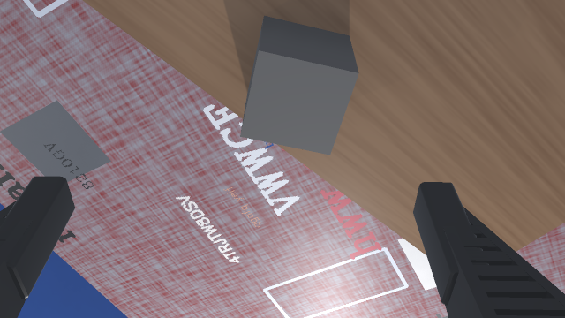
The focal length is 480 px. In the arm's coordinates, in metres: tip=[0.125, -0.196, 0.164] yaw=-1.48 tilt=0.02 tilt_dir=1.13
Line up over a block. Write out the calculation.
Block: at (299, 86)
Where the gripper would land: (268, 6)
Error right in the image ≈ 0.018 m
Error up in the image ≈ -0.024 m
Image right, in the arm's axes = (cos(yaw), sin(yaw)) = (cos(-1.48), sin(-1.48)) = (0.091, -0.996)
Image up, in the arm's axes = (-sin(yaw), cos(yaw)) = (0.996, 0.091)
Move = error right × image right + error up × image up = 0.018 × (0.091, -0.996) + (-0.024) × (0.996, 0.091) = (-0.022, -0.020) m
Goal = tip + move = (0.125, -0.196) + (-0.022, -0.020) = (0.103, -0.216) m
Length of the move = √((-0.022)² + (-0.020)²) = 0.030 m
Lined up before moving (within 0.02 m)? 0.030 ≥ 0.02, so no
